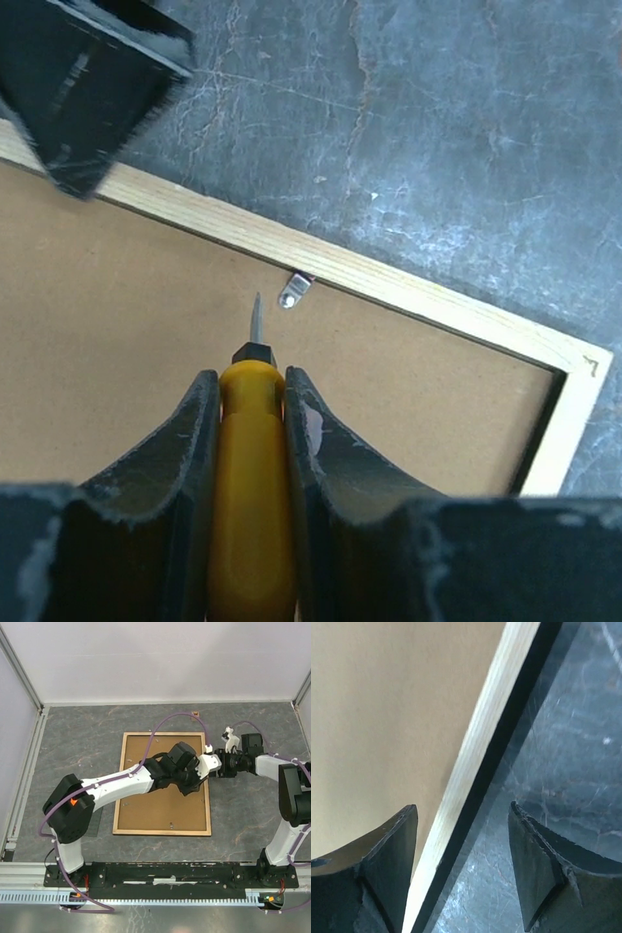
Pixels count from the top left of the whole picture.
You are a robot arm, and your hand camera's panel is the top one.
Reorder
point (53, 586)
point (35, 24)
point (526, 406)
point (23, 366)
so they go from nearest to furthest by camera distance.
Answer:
point (53, 586)
point (35, 24)
point (23, 366)
point (526, 406)

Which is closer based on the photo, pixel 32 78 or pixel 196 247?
pixel 32 78

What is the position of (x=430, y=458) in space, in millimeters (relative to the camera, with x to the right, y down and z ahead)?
(50, 63, 246)

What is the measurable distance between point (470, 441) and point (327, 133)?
0.478ft

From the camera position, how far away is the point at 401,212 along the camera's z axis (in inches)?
9.77

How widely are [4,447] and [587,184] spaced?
277mm

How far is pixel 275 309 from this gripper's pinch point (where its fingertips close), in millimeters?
89

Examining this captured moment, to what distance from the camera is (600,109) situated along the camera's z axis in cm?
25.5

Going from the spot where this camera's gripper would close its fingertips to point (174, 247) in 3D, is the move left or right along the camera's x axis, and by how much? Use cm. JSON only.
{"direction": "left", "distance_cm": 4.2}

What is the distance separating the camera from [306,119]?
24.2 cm

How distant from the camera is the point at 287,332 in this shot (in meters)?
0.24

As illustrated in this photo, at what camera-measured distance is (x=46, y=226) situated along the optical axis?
223 mm

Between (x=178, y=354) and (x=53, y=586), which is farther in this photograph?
(x=178, y=354)

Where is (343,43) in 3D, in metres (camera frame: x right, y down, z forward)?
(0.013, -0.115, 0.242)

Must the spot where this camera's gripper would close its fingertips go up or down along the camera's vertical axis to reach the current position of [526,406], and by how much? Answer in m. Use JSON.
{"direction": "down", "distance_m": 0.022}

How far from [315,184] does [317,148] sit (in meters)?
0.02

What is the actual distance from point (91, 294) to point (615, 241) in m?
0.23

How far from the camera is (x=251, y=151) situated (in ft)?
0.79

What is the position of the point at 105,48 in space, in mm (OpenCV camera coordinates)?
(-54, -70, 144)

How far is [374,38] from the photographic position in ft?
0.80

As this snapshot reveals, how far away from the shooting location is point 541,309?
0.26 metres

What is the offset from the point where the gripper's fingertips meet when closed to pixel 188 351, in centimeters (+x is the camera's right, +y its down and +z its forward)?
(-3.6, -0.2, 8.4)

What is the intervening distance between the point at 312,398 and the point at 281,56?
17.5cm

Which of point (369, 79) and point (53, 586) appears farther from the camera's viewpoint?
point (369, 79)

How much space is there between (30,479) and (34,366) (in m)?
0.05

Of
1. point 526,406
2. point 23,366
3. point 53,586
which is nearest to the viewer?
point 53,586

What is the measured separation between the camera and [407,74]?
245 millimetres
